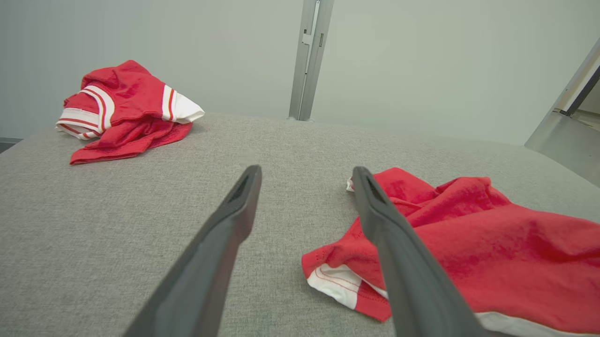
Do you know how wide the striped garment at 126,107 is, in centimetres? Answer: It's about 15.3 cm across.
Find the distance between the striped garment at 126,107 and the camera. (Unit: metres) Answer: That's 0.294 m.
